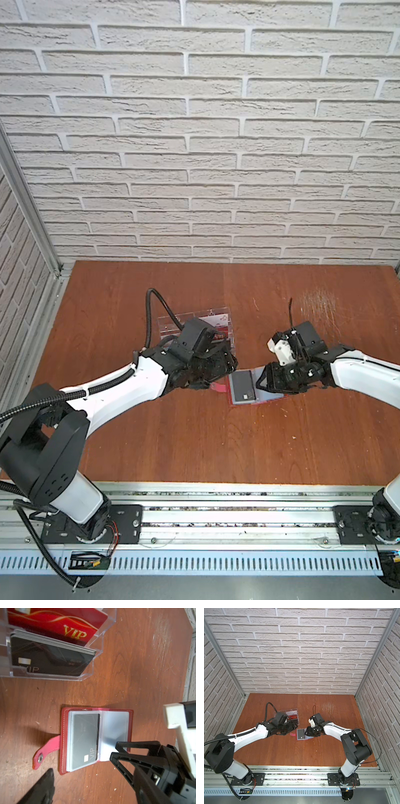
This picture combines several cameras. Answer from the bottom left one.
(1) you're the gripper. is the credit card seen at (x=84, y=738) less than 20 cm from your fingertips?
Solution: yes
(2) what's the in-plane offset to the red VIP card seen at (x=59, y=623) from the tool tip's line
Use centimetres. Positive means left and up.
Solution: (3.4, 11.1)
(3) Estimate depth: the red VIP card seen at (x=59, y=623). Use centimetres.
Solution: 11.2
